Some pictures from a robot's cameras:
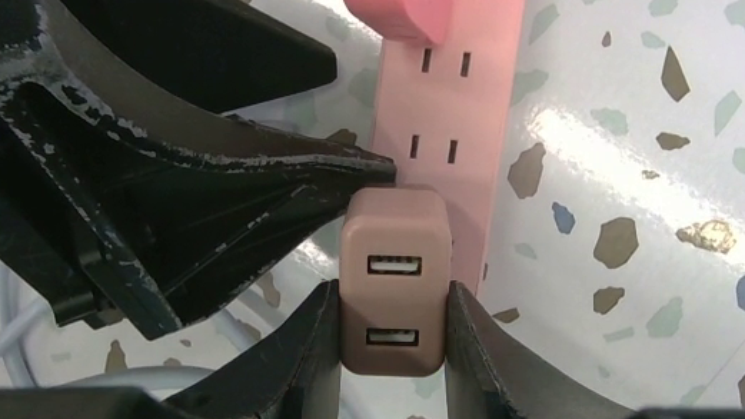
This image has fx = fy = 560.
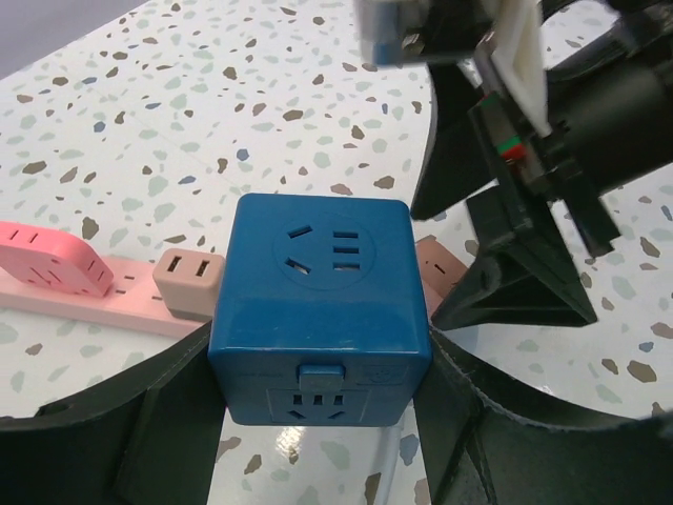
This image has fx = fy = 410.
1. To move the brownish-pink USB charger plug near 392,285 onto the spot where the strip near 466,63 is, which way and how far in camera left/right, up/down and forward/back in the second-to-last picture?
right: 0.9 inches, up: 2.6 inches, forward: 1.9 inches
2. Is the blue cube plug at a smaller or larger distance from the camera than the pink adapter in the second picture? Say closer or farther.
closer
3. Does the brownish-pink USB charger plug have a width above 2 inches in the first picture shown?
no
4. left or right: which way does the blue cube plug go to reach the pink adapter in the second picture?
left
